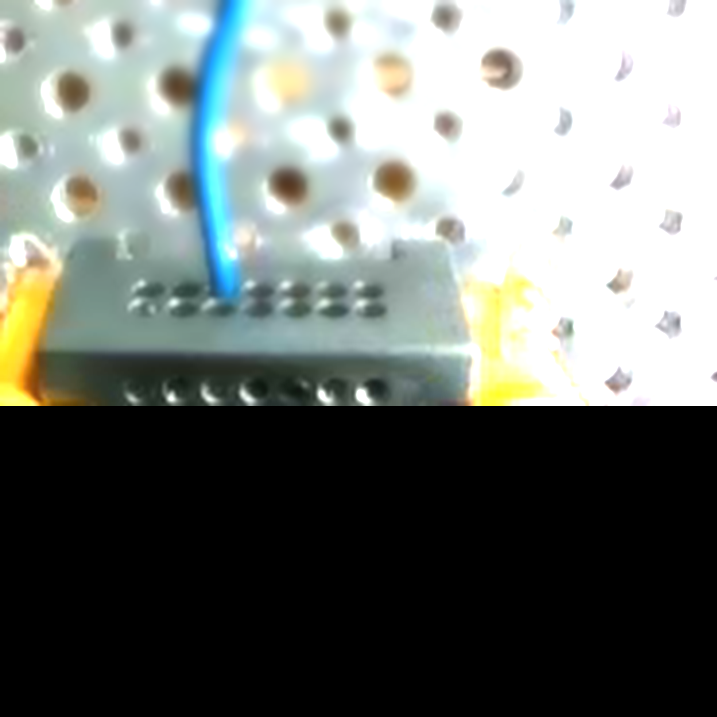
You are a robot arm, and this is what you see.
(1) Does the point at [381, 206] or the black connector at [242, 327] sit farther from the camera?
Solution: The point at [381, 206]
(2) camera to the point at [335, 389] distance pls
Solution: 4.7 inches
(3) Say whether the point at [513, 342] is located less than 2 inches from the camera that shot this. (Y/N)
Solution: N
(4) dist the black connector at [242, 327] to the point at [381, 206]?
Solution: 4.1 inches
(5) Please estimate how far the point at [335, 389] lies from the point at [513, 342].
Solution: 0.8 inches
